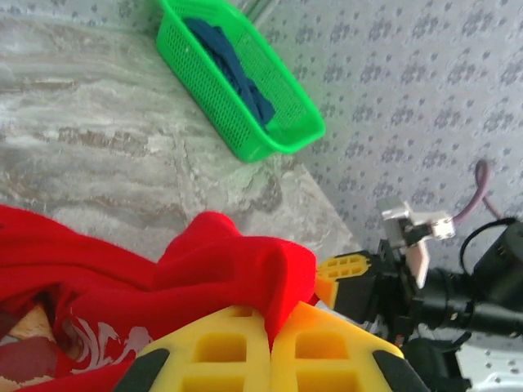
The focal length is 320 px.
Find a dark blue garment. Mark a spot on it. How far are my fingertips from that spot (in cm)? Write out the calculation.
Where the fingertips would meet: pixel (270, 317), depth ≈ 9.3 cm
Dark blue garment: pixel (211, 37), depth ≈ 61.6 cm
Forward = object depth - fingertip depth = 61.6 - 9.3 = 52.3 cm
Right of the fingertips ≈ -10.6 cm
Down from the fingertips ≈ -34.3 cm
Total distance = sqrt(forward^2 + right^2 + down^2) = sqrt(52.3^2 + (-10.6)^2 + (-34.3)^2) = 63.4 cm
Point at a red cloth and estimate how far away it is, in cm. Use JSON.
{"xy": [38, 248], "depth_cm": 27.7}
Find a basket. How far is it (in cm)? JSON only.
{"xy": [297, 124], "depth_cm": 74.2}
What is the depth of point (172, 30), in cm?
55.4
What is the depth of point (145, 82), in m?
0.55
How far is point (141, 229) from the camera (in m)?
0.40
